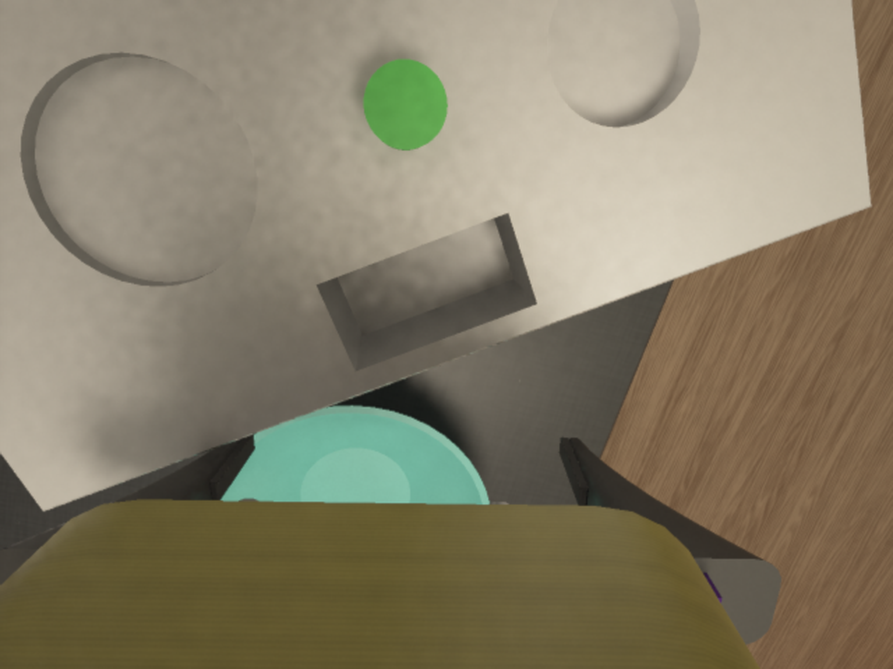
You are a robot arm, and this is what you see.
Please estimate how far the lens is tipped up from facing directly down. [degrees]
19
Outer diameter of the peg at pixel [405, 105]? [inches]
0.5
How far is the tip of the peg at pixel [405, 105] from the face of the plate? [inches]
0.4
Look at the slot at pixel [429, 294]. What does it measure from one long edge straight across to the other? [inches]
0.8
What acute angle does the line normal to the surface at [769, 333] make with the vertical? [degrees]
0
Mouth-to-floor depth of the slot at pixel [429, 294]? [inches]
1.0
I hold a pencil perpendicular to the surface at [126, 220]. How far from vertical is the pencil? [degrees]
0
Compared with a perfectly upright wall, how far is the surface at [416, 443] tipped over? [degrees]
48
